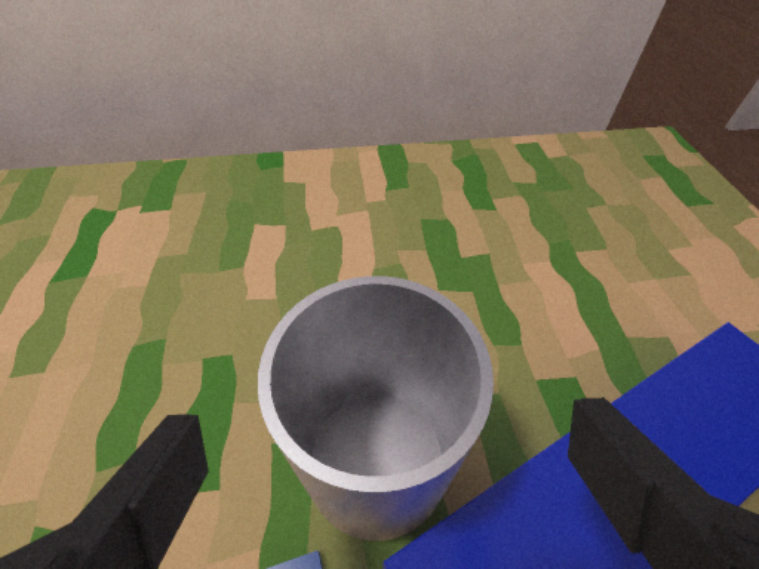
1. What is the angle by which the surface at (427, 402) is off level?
89 deg
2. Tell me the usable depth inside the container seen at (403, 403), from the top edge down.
105 mm
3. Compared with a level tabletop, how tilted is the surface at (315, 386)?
89 deg
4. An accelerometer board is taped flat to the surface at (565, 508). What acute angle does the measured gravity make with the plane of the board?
90 deg
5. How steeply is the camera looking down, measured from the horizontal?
51 deg
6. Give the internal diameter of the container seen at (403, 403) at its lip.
72 mm
